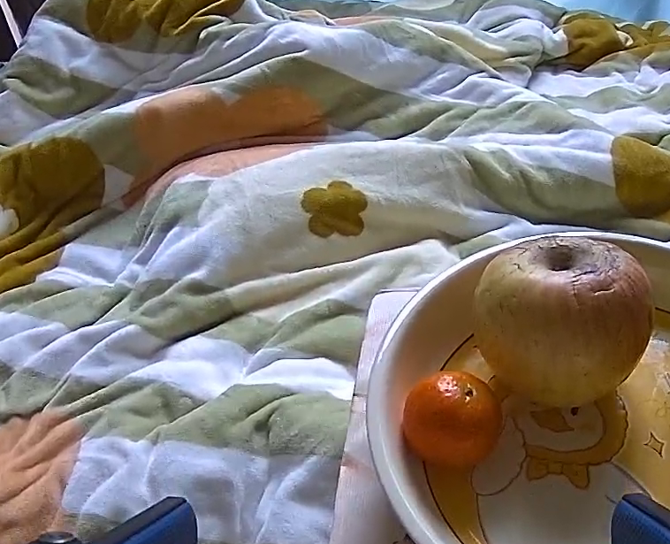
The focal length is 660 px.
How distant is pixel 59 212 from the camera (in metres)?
0.756

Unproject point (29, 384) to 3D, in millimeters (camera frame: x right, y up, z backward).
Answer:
(-289, -97, -568)

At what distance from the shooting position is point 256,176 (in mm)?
677

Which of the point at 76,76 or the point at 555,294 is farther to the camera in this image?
the point at 76,76

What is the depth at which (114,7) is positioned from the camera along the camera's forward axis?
87.8 cm

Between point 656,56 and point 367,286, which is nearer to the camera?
point 367,286

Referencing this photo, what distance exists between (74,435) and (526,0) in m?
0.997

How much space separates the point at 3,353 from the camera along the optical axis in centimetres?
59.1

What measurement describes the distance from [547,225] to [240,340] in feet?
1.067

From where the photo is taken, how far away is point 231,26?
0.828m

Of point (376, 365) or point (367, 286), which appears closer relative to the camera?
point (376, 365)

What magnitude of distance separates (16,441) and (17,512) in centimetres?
7.8

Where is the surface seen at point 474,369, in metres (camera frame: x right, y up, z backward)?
(0.059, -0.041, -0.273)

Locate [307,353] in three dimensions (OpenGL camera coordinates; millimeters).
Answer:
(-24, -68, -555)

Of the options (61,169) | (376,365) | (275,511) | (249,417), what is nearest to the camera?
(376,365)

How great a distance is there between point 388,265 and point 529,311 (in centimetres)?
39.5

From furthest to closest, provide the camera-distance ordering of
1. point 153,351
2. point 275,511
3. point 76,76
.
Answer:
point 76,76, point 153,351, point 275,511

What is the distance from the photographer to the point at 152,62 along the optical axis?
0.865m

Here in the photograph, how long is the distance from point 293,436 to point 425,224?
272 millimetres

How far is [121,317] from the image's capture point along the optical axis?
2.019ft

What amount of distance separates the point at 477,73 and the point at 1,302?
2.093 feet

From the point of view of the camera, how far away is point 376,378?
24.0 centimetres

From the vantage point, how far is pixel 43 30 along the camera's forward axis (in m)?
0.862
